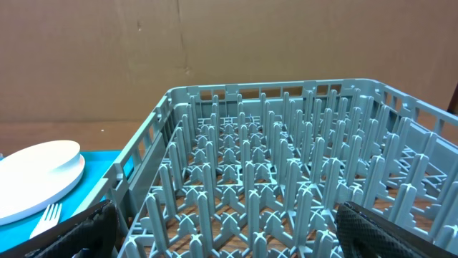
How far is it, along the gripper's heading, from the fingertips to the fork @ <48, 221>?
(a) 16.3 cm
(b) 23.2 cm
(a)
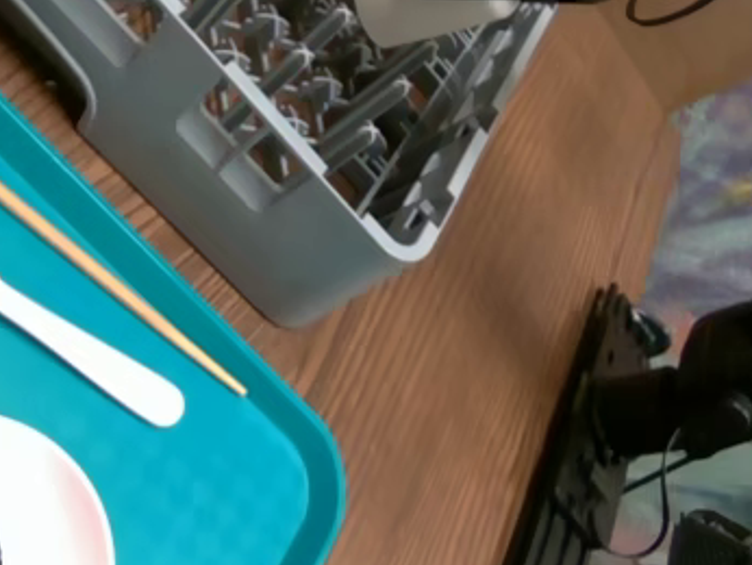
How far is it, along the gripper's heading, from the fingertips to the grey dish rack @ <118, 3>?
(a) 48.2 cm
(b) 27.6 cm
(b)
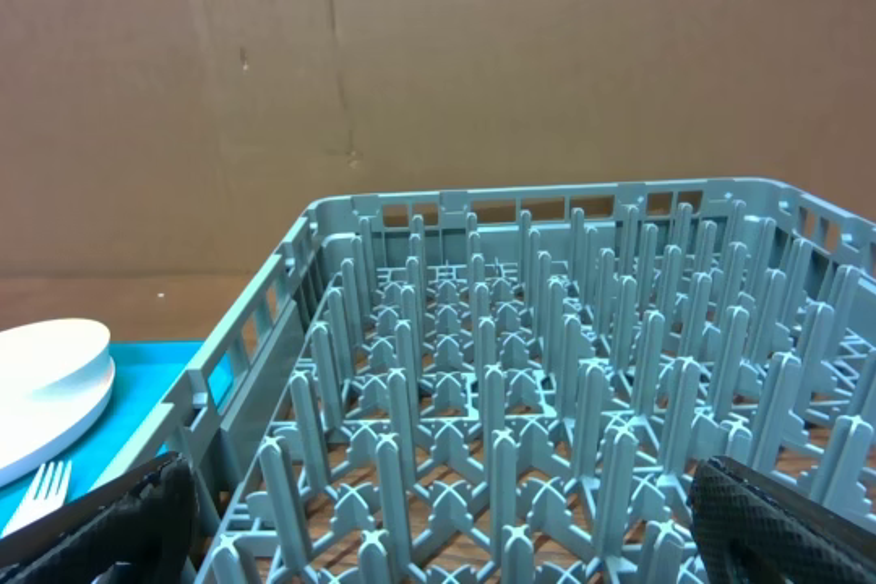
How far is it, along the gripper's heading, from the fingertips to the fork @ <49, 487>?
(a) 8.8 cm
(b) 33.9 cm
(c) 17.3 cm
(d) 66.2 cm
(c)
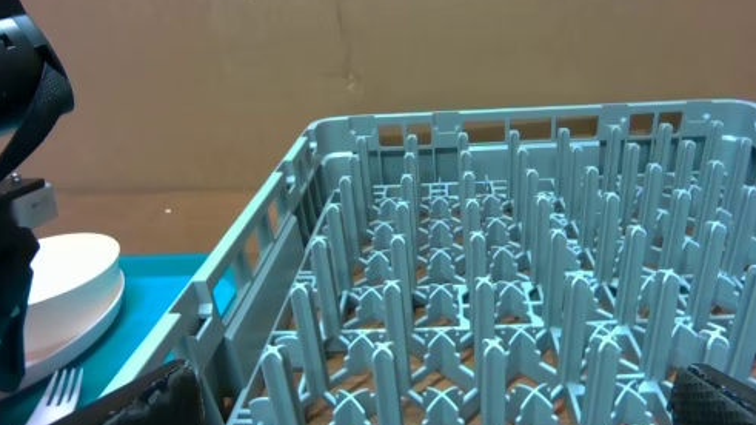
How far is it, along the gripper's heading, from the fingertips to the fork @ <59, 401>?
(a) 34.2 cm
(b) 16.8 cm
(b)
